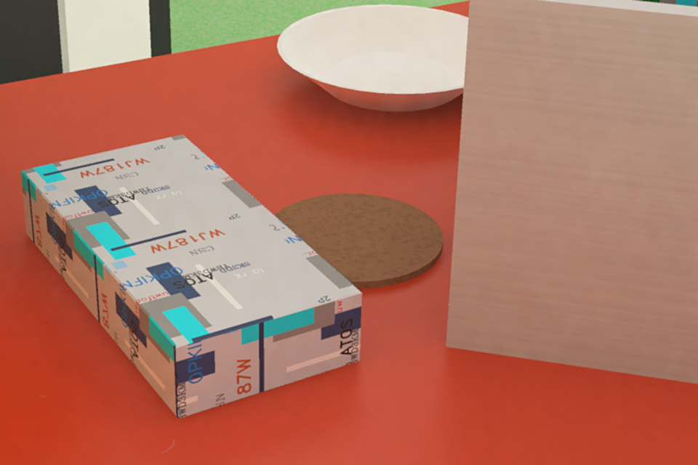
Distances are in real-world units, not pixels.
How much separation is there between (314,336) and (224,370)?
0.044 m

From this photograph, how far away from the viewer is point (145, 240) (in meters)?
0.678

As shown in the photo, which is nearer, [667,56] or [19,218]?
[667,56]

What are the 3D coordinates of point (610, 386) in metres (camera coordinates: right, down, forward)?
(0.115, 0.068, 0.651)

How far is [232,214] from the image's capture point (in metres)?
0.702

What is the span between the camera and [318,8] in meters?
3.380

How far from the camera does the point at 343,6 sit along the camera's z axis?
11.142ft

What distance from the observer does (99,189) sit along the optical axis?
720 mm

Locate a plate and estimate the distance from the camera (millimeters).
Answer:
(381, 55), 965 millimeters

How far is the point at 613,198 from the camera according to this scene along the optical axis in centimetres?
62.1

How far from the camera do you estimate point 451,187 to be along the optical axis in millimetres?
812

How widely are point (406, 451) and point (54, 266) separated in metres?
0.218

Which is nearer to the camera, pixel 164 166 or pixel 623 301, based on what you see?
pixel 623 301

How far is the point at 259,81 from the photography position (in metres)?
0.933

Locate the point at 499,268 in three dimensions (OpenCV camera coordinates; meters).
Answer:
(0.066, 0.016, 0.649)

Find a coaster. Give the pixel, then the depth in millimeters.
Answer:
(367, 237), 754 millimeters

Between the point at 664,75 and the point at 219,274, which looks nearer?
the point at 664,75

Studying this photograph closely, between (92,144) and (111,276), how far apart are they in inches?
8.32

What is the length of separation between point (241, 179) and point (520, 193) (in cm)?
22.9
